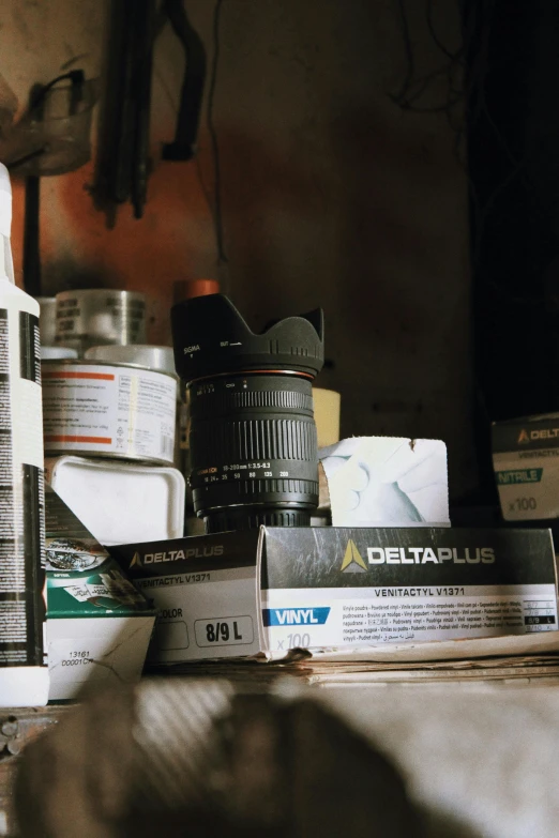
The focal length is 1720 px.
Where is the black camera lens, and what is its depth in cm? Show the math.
Location: (248, 414)
Endpoints: (225, 296), (263, 523)
Size in pixels = √((263 - 225)² + (523 - 296)²) = 230 px
Physical size ≈ 12.9 cm
Depth = focal length × physical size / size in pixels = 1720 × 12.9 / 230 = 96.5 cm
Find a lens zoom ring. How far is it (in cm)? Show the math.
Location: (254, 441)
Endpoints: (191, 444), (315, 438)
Size in pixels = √((315 - 191)² + (444 - 438)²) = 124 px
Physical size ≈ 6.9 cm
Depth = focal length × physical size / size in pixels = 1720 × 6.9 / 124 = 95.7 cm
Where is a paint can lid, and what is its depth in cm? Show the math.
Location: (135, 355)
Endpoints: (86, 351), (174, 360)
Size in pixels = √((174 - 86)² + (360 - 351)²) = 88 px
Physical size ≈ 5.6 cm
Depth = focal length × physical size / size in pixels = 1720 × 5.6 / 88 = 109.5 cm
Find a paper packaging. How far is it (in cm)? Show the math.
Location: (90, 610)
Endpoints: (47, 486), (105, 681)
Size in pixels = √((105 - 47)² + (681 - 486)²) = 203 px
Physical size ≈ 10.8 cm
Depth = focal length × physical size / size in pixels = 1720 × 10.8 / 203 = 91.5 cm
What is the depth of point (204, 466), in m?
0.964
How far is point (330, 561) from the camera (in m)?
0.916
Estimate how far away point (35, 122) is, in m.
1.264
